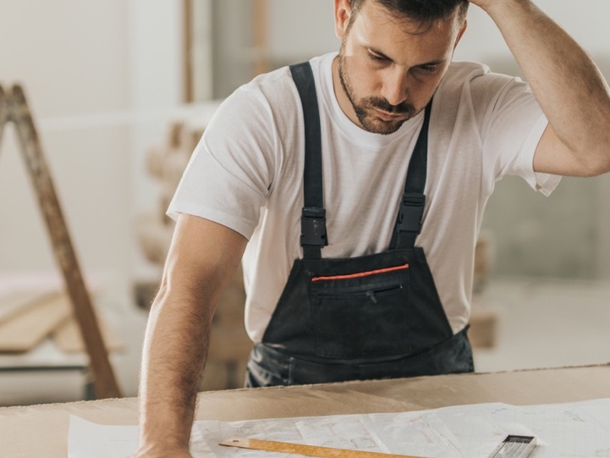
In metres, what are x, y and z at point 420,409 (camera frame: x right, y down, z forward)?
(0.19, 0.30, 1.64)

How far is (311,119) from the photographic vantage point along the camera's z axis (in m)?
1.96

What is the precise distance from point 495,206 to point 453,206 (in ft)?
14.7

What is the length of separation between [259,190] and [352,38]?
333 mm

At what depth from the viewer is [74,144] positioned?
6.52m

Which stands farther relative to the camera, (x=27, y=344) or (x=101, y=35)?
(x=101, y=35)

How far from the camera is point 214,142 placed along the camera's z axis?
6.15 feet

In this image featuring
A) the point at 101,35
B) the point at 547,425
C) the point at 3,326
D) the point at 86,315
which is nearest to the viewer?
the point at 547,425

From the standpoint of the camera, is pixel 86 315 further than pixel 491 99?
Yes

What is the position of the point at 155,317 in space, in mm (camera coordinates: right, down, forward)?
(-251, 149, 1657)

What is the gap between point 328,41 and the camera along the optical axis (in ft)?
20.9

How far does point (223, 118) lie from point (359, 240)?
0.37 m

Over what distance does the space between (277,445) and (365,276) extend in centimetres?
59

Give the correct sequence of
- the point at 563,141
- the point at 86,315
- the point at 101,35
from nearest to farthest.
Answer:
the point at 563,141 < the point at 86,315 < the point at 101,35

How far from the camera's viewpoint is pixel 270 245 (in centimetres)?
200

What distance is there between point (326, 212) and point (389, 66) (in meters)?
0.31

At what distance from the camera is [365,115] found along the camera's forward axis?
1916 millimetres

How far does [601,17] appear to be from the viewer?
240 inches

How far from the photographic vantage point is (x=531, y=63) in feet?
6.05

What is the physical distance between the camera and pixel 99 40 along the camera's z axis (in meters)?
6.46

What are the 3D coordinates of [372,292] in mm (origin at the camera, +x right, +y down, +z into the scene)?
(134, 126, 1978)

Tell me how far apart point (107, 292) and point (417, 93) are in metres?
4.75
